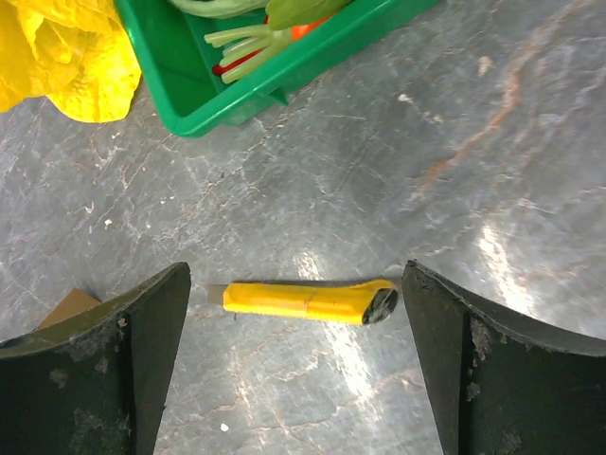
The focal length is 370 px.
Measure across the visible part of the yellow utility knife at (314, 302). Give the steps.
Actual span ≈ 12.7 cm
Edges: (223, 305), (397, 301)
Span in the image = √((397 - 223)² + (305 - 301)²) = 174 px
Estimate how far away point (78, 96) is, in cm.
30.9
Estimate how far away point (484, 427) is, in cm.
8.7
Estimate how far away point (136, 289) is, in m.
0.114
